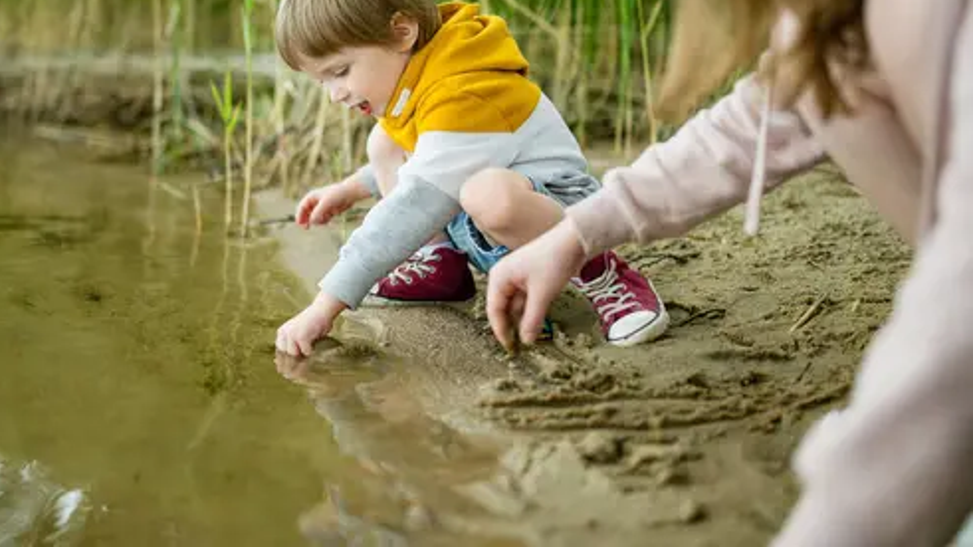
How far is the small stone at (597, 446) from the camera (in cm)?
118.4
